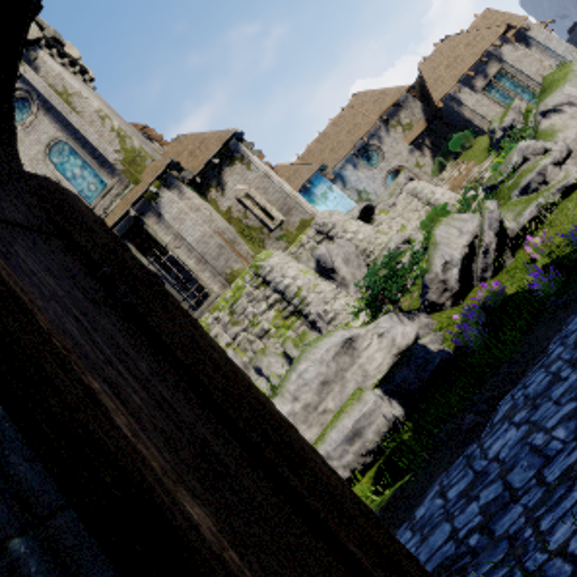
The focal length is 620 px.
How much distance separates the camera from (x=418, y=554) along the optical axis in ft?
20.7

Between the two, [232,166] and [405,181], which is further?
[405,181]

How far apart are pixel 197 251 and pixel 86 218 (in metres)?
24.8

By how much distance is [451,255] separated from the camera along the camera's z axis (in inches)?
646

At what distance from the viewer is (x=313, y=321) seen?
2381cm

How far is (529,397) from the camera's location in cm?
762

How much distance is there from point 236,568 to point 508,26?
1846 inches

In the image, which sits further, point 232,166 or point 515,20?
point 515,20

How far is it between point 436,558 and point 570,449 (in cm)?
144

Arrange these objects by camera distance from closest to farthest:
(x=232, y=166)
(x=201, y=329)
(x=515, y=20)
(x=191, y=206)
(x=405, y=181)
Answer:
1. (x=201, y=329)
2. (x=191, y=206)
3. (x=232, y=166)
4. (x=405, y=181)
5. (x=515, y=20)

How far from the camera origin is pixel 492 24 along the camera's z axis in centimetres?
4602

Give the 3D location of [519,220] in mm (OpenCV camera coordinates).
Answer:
(5755, -1893, 16968)

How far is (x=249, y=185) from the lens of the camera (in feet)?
95.5

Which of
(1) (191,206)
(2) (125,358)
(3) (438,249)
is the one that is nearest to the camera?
(2) (125,358)

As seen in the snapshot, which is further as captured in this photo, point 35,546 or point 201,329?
point 201,329

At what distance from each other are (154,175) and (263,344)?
8655 mm

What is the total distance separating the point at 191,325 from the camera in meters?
1.43

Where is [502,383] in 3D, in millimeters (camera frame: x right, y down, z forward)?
(3153, 1330, 10595)

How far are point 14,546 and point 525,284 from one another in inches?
607

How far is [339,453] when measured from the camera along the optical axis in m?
13.1

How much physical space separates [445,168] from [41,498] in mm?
45292

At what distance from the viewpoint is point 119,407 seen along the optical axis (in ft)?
3.25

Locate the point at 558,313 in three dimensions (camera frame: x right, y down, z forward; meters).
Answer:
(4.12, 0.27, 10.79)
